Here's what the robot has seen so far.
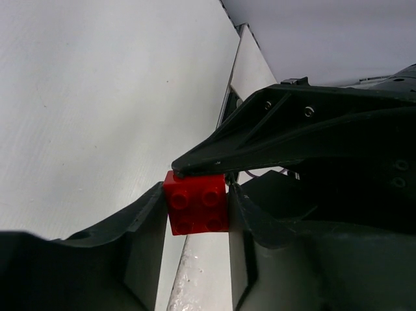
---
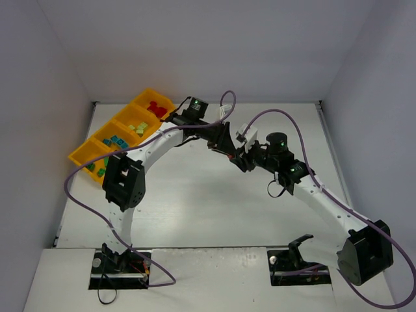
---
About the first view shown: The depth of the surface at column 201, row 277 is 48 centimetres.
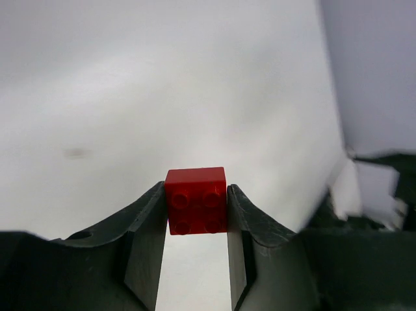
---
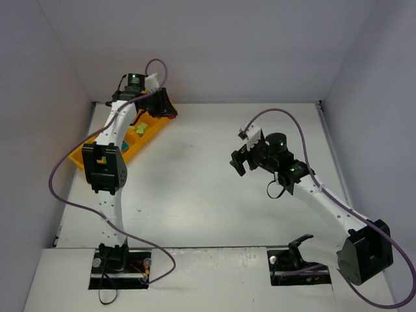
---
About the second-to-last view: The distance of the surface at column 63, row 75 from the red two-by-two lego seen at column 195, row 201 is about 21 centimetres.
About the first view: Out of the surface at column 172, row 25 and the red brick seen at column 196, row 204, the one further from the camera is the surface at column 172, row 25.
